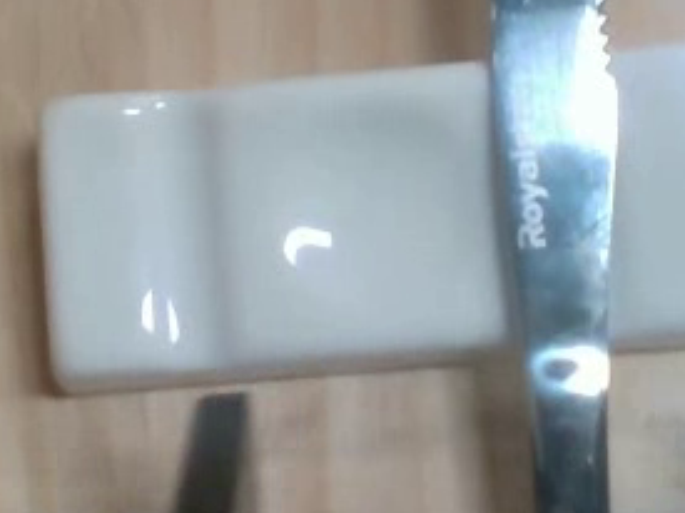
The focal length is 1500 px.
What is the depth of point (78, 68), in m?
0.248
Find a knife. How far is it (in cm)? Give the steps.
Location: (554, 93)
Edges: (495, 151), (617, 148)
Apparent size = √((617 − 495)² + (151 − 148)²) = 122 px
Real size ≈ 1.8 cm
Distance = focal length × real size / apparent size = 1500 × 1.8 / 122 = 22.1 cm
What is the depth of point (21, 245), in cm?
24.2
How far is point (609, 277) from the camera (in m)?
0.220
